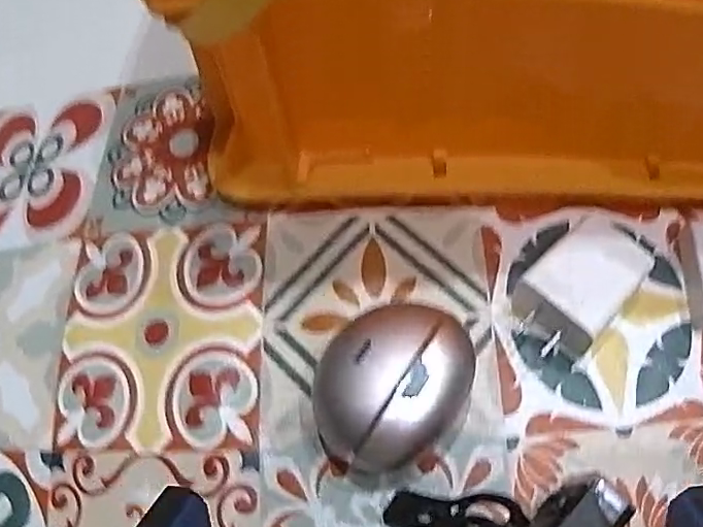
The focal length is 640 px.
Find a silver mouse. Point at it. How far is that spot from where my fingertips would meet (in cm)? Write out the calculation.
Where the fingertips would meet: pixel (436, 488), depth: about 13.1 cm
Silver mouse: pixel (396, 372), depth: about 20.9 cm
Ahead = object depth - fingertip depth = 20.9 - 13.1 = 7.8 cm
Right of the fingertips: about -1.4 cm
Down from the fingertips: about -1.8 cm
Total distance = sqrt(ahead^2 + right^2 + down^2) = sqrt(7.8^2 + (-1.4)^2 + (-1.8)^2) = 8.1 cm
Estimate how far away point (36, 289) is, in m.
0.250
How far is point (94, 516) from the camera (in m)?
0.212
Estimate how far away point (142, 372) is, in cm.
23.6
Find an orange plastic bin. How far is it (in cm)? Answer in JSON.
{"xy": [613, 52], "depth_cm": 19.8}
